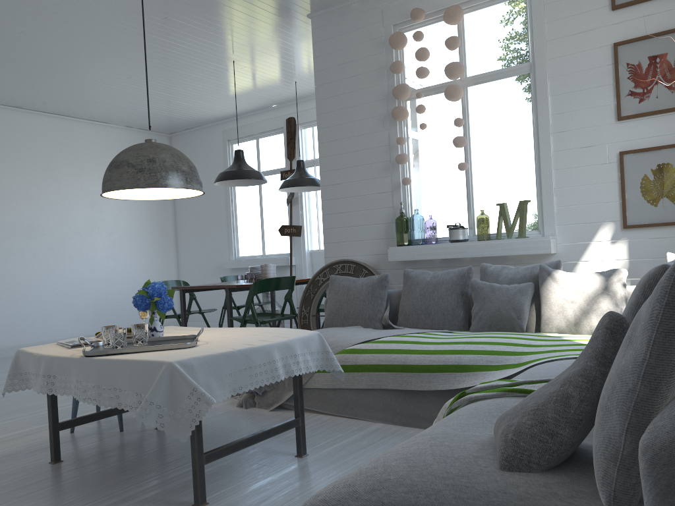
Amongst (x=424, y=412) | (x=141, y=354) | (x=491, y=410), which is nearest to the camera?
(x=491, y=410)

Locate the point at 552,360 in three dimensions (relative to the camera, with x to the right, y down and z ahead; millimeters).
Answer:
(1221, 549, 3325)

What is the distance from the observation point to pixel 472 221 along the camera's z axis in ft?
16.9

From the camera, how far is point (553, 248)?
182 inches

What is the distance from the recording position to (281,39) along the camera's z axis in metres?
6.64

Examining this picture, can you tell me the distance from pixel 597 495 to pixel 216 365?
189 centimetres

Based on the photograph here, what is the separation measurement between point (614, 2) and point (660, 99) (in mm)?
819

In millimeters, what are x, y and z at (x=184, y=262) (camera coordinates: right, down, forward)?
(-2863, -20, 10920)

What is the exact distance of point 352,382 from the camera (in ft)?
13.5

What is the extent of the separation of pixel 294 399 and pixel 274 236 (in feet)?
21.1

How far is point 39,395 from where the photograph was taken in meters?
5.58

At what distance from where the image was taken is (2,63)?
6.90 meters

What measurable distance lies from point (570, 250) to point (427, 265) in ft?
4.16

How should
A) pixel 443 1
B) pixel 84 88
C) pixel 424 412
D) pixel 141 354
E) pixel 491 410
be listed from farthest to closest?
1. pixel 84 88
2. pixel 443 1
3. pixel 424 412
4. pixel 141 354
5. pixel 491 410

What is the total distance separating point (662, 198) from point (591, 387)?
3319 mm

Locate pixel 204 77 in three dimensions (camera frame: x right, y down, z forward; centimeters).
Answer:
(-179, -249, 782)

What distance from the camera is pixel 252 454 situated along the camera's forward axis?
3499 mm

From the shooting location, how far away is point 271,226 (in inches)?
382

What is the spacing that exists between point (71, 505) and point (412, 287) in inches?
117

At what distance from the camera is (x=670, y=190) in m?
4.21

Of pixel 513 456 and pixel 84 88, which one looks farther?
pixel 84 88

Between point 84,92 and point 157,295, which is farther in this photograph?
point 84,92

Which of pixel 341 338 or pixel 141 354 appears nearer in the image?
pixel 141 354
